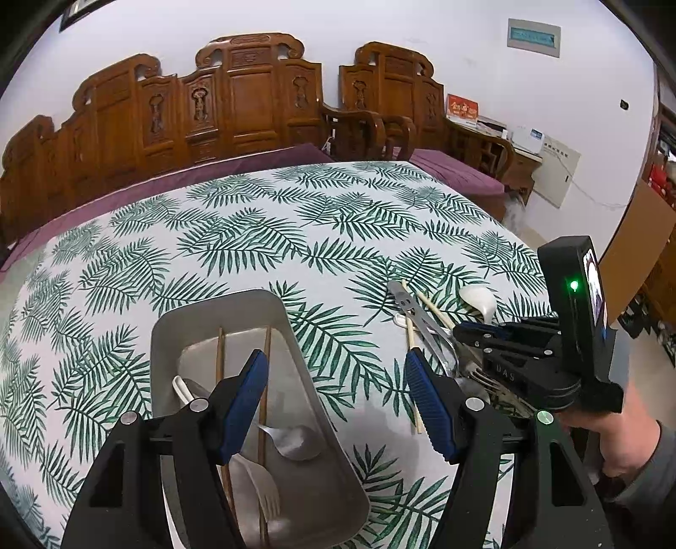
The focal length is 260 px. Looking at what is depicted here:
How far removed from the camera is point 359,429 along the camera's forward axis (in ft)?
0.632

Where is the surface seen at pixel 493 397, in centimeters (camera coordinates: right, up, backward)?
(15.4, -11.0, -20.7)

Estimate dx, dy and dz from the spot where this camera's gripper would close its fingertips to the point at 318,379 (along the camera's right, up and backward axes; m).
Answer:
(-0.017, -0.048, -0.093)

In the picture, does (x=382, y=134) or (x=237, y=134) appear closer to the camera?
(x=382, y=134)

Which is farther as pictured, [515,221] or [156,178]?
[515,221]

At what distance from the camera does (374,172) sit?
2.020 ft

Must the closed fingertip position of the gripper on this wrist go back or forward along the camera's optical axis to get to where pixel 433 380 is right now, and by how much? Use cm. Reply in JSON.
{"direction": "back", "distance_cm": 3.6}

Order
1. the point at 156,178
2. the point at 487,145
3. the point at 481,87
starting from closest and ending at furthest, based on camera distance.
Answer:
the point at 156,178 < the point at 487,145 < the point at 481,87

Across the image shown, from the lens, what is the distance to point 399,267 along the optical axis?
34.5cm

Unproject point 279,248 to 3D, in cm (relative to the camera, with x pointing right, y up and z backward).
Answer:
(-8.2, 5.4, -35.7)

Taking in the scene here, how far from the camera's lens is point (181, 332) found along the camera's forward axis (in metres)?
0.215

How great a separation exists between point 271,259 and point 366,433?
0.246m

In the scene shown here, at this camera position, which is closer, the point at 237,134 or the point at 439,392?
the point at 439,392

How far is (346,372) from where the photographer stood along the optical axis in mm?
231

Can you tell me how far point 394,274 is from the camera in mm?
334

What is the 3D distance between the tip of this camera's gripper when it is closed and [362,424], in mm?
105

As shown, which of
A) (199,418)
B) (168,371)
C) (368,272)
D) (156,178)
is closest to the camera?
(199,418)

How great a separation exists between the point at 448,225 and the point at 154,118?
1281 mm

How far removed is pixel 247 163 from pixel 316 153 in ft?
1.026

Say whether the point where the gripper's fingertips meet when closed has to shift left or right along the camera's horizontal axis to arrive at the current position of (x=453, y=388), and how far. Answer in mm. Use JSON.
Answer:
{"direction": "right", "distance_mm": 45}

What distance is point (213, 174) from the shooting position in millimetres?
875

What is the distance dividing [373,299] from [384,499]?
21.2 cm

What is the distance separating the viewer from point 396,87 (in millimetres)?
1116

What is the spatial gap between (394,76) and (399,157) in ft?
2.516

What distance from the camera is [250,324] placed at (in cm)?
24.7

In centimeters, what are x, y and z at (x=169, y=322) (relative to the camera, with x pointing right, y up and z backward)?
(-15.2, -3.1, -19.8)

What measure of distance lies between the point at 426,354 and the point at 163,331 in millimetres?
255
